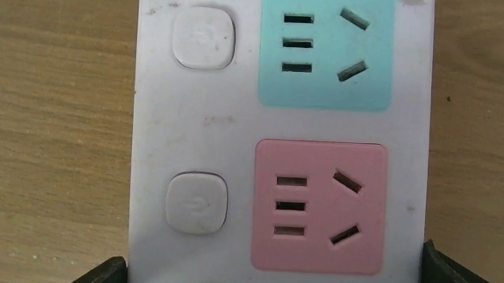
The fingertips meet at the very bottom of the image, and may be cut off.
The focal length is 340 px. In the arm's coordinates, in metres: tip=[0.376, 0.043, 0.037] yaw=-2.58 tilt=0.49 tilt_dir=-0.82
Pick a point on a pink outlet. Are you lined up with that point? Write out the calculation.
Pink outlet: pixel (320, 214)
Where the gripper would land: (273, 273)
Gap right in the picture ≈ 0.013 m
Gap up in the picture ≈ 0.018 m
Picture right, in the arm's axes = (cos(yaw), sin(yaw)) = (cos(-2.58), sin(-2.58)) = (-0.846, -0.533)
Picture up, in the arm's axes = (-sin(yaw), cos(yaw)) = (0.533, -0.846)
Move = gap right * picture right + gap up * picture up = 0.013 * (-0.846, -0.533) + 0.018 * (0.533, -0.846) = (-0.001, -0.022) m
New position = tip + move = (0.376, 0.043) + (-0.001, -0.022) = (0.375, 0.021) m
Length of the move = sqrt((-0.001)^2 + (-0.022)^2) = 0.022 m
Lined up (within 0.02 m)? 0.022 >= 0.02, so no
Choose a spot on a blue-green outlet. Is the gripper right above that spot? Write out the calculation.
Blue-green outlet: pixel (327, 32)
Where the gripper would land: (273, 273)
Gap right in the picture ≈ 0.015 m
Gap up in the picture ≈ 0.064 m
Picture right, in the arm's axes = (cos(yaw), sin(yaw)) = (cos(-2.58), sin(-2.58)) = (-0.846, -0.533)
Picture up, in the arm's axes = (-sin(yaw), cos(yaw)) = (0.533, -0.846)
Move = gap right * picture right + gap up * picture up = 0.015 * (-0.846, -0.533) + 0.064 * (0.533, -0.846) = (0.021, -0.062) m
New position = tip + move = (0.376, 0.043) + (0.021, -0.062) = (0.397, -0.019) m
Length of the move = sqrt(0.021^2 + (-0.062)^2) = 0.065 m
Lined up (within 0.02 m)? 0.065 >= 0.02, so no
